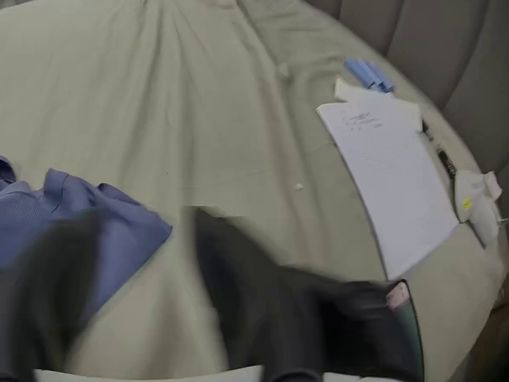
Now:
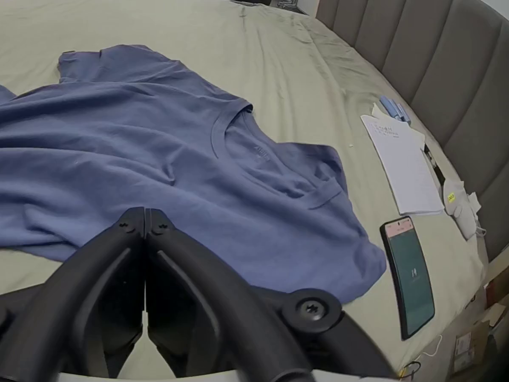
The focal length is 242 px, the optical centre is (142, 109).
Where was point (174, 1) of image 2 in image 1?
out of view
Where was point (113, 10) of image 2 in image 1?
out of view
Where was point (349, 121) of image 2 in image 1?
[297, 126]
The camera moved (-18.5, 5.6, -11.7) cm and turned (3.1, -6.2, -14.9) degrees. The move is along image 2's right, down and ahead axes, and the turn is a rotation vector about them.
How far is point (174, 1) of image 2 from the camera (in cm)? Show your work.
In image 1: out of view, so can't triangulate
Estimated depth ~ 84.3 cm
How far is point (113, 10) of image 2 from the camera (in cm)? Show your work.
In image 1: out of view, so can't triangulate
Estimated depth ~ 72.9 cm
